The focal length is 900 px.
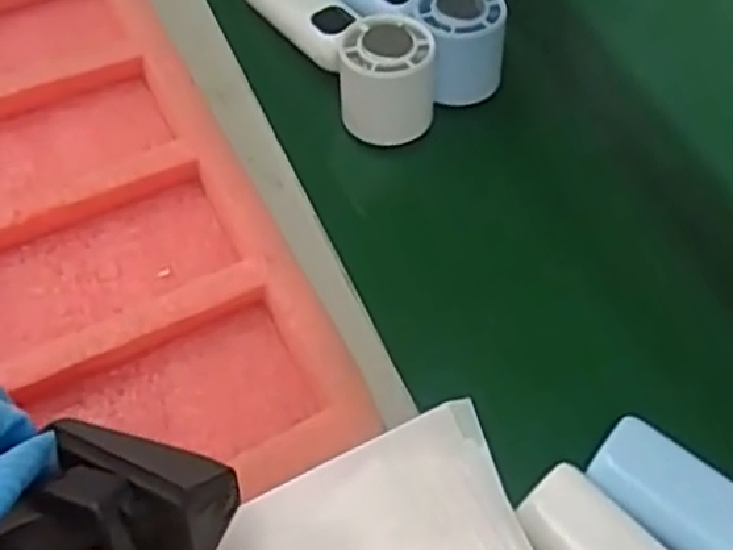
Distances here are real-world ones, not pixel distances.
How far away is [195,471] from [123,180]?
0.185 metres

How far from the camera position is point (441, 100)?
1.735 ft

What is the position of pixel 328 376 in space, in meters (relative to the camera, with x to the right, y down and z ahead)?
(-0.017, 0.043, 0.407)

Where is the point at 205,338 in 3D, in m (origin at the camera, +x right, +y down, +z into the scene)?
(-0.075, 0.028, 0.429)

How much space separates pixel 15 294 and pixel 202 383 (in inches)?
4.01

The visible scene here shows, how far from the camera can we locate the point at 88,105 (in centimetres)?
49.3

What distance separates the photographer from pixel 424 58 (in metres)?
0.484

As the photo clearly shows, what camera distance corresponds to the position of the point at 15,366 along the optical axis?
395 mm

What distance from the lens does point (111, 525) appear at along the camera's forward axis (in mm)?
296

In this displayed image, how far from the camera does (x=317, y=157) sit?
1.857ft

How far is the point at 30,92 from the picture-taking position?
0.478 metres

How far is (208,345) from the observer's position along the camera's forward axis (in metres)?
0.428

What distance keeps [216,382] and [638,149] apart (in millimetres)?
351

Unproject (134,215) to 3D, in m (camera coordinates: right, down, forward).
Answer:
(-0.118, -0.032, 0.458)

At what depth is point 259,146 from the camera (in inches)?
19.78
